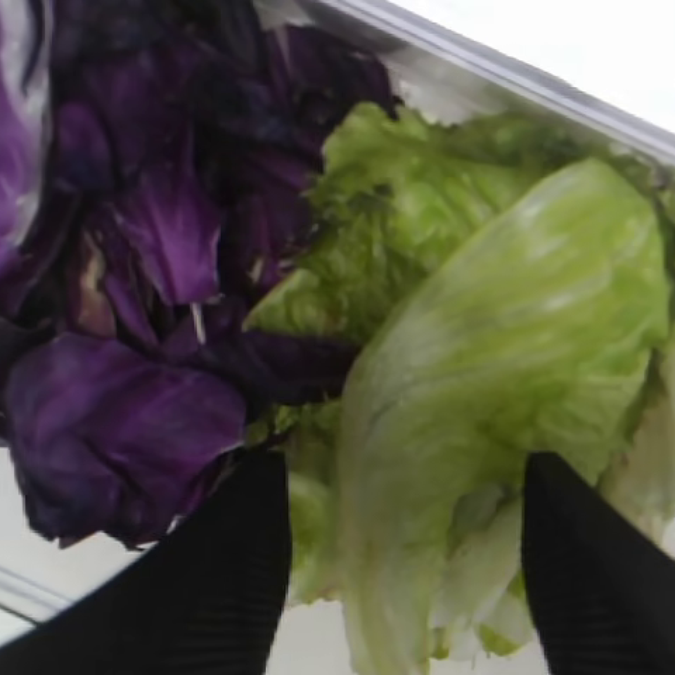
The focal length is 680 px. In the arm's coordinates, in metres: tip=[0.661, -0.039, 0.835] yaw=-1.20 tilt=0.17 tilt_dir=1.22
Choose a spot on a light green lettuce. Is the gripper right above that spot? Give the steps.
Light green lettuce: pixel (516, 366)
Going straight down, the gripper lands at: (414, 473)
Offset right in the image ≈ 0.019 m
Offset up in the image ≈ 0.023 m
Image right, in the arm's axes = (cos(yaw), sin(yaw)) = (cos(-1.20), sin(-1.20)) = (0.362, -0.932)
Image up, in the arm's axes = (-sin(yaw), cos(yaw)) = (0.932, 0.362)
Move = offset right × image right + offset up × image up = 0.019 × (0.362, -0.932) + 0.023 × (0.932, 0.362) = (0.028, -0.009) m
Goal = tip + move = (0.661, -0.039) + (0.028, -0.009) = (0.689, -0.048) m
Length of the move = √(0.028² + (-0.009)²) = 0.029 m
Lined up (within 0.02 m)? 0.029 ≥ 0.02, so no
